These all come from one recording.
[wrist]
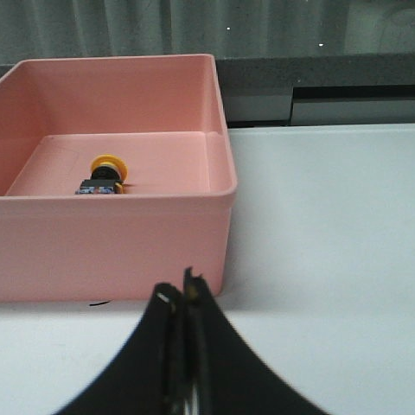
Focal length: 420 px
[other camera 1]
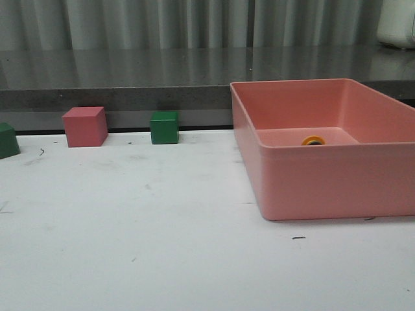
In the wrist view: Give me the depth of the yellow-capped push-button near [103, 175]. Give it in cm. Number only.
42.5

